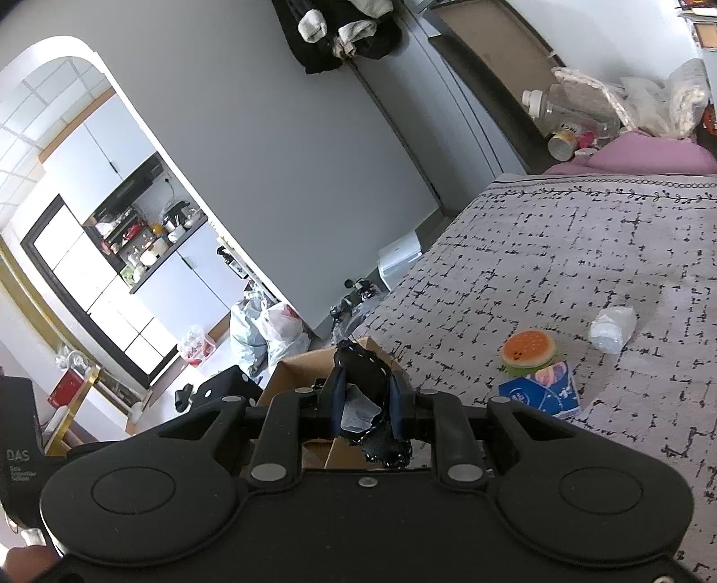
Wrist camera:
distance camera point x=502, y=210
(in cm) 52.9 centimetres
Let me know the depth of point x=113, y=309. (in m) 2.335 metres
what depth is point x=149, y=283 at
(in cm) 210.2 centimetres
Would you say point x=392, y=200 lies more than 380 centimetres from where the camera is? No
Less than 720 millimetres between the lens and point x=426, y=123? No
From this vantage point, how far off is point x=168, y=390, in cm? 228.4 centimetres
